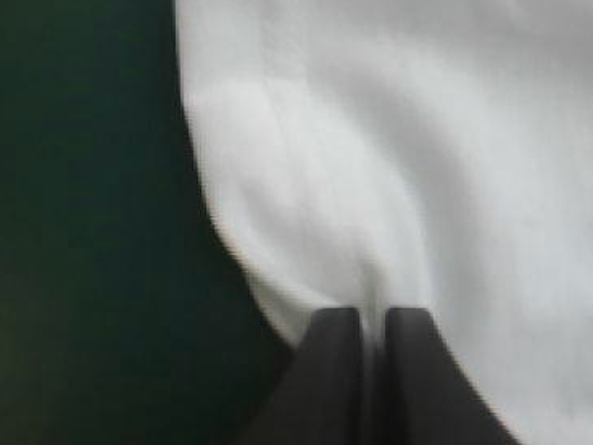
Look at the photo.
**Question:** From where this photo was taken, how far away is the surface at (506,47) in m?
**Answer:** 0.132

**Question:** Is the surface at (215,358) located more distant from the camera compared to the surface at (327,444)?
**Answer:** Yes

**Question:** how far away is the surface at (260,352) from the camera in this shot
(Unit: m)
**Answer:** 0.123

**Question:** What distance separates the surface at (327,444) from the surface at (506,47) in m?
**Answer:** 0.079

